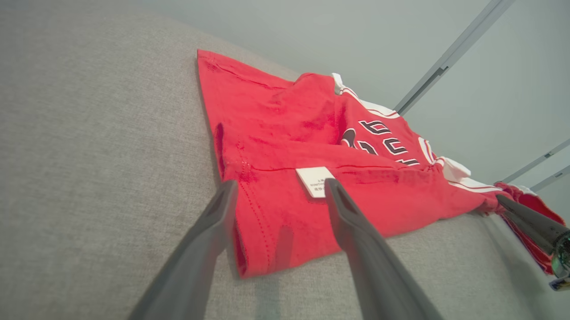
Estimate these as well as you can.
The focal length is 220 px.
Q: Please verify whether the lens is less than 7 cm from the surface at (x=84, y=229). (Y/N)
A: N.
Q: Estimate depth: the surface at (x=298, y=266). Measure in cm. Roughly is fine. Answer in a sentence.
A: From the viewpoint of this photo, the surface at (x=298, y=266) is 14 cm away.
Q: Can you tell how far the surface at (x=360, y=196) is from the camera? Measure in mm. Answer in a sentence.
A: The depth of the surface at (x=360, y=196) is 181 mm.
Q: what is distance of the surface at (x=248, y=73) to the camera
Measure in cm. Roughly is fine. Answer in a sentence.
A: The camera is separated from the surface at (x=248, y=73) by 26 cm.
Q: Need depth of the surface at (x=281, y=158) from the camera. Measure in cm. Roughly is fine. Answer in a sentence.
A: Along the camera's viewing axis, the surface at (x=281, y=158) is 17 cm out.
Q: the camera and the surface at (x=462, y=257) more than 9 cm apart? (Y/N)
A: Y.
